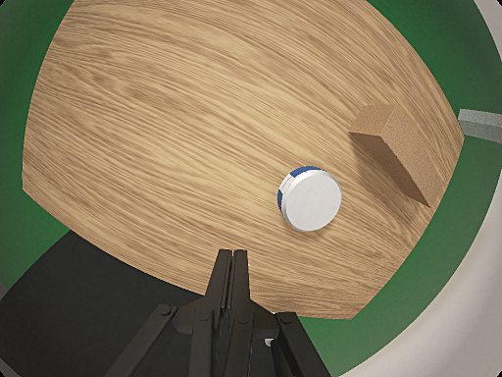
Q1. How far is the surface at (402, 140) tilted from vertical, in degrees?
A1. 90

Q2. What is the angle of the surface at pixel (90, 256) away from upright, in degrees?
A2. 0

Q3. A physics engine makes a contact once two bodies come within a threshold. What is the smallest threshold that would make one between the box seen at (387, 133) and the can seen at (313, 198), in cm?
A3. 6.8

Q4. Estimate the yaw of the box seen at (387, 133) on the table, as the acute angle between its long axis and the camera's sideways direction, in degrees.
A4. 33

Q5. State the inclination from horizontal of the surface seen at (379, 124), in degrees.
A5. 89

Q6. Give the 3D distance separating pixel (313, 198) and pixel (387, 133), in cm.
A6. 12.3

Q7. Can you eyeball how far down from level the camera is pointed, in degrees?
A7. 70

